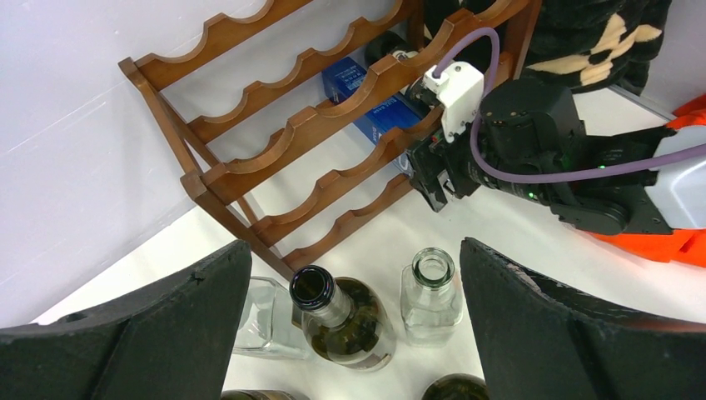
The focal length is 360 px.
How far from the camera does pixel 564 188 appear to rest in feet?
0.989

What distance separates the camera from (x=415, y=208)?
55.5 centimetres

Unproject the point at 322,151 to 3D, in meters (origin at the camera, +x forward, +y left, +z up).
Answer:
(0.634, 0.064, 0.087)

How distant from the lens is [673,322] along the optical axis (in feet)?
0.224

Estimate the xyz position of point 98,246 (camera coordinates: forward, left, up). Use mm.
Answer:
(570, 417, -73)

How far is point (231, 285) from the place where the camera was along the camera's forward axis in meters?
0.124

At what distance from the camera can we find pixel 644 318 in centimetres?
7.0

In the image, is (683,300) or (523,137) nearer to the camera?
(523,137)

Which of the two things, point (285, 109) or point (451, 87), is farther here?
point (285, 109)

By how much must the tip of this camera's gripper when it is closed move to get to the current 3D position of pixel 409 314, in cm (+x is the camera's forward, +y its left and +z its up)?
(15.6, -4.4, -7.8)

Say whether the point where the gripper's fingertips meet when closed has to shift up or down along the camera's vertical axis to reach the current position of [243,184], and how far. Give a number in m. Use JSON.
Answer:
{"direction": "up", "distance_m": 0.034}

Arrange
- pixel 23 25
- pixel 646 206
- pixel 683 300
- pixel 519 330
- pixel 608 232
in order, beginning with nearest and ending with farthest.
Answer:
pixel 519 330
pixel 646 206
pixel 608 232
pixel 23 25
pixel 683 300

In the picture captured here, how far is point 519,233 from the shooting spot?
51.2cm

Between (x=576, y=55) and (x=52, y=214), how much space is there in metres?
0.771

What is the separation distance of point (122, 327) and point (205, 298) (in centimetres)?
3.6

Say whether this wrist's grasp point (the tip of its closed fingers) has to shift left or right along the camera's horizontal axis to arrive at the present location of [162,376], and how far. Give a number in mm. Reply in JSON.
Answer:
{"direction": "left", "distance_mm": 43}

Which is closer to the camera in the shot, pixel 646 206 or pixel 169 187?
pixel 646 206

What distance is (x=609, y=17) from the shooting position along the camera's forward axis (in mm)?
454

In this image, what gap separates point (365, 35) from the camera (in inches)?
22.25

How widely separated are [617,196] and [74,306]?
0.733 metres

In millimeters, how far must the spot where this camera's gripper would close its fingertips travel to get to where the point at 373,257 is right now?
385

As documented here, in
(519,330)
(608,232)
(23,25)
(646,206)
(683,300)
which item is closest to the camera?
(519,330)

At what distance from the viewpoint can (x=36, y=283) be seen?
543 millimetres

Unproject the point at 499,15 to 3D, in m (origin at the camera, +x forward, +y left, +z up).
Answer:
(0.378, -0.149, 0.197)

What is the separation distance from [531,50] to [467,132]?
0.204 metres

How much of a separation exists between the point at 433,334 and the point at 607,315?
0.302 meters

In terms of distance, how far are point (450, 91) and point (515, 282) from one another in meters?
0.299
